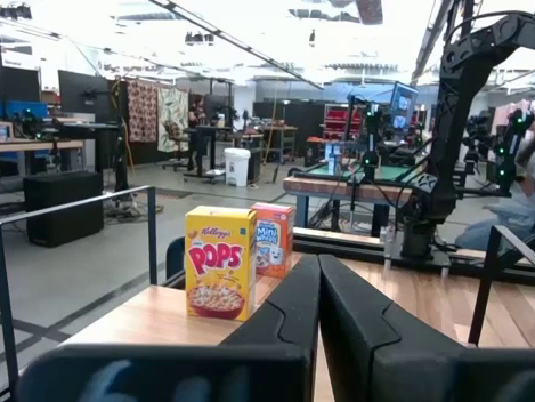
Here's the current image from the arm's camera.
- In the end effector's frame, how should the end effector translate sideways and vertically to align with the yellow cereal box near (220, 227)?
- Go 8.2 cm left and 9.8 cm down.
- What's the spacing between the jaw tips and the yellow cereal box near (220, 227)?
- That's about 29.5 cm.
